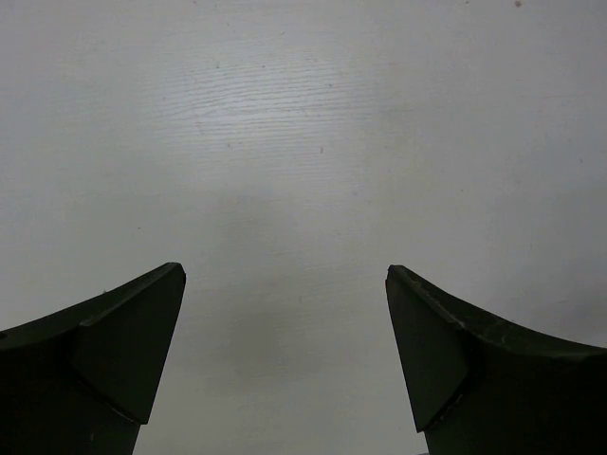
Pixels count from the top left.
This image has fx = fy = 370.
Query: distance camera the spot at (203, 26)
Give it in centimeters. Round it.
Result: 34 centimeters
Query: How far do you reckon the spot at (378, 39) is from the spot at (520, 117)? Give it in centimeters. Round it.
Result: 17 centimeters
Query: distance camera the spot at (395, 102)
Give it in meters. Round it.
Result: 0.37 meters
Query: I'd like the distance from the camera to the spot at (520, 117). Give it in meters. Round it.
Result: 0.39 meters
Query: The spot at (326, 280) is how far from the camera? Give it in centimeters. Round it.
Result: 38 centimeters
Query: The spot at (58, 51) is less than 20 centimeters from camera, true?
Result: no
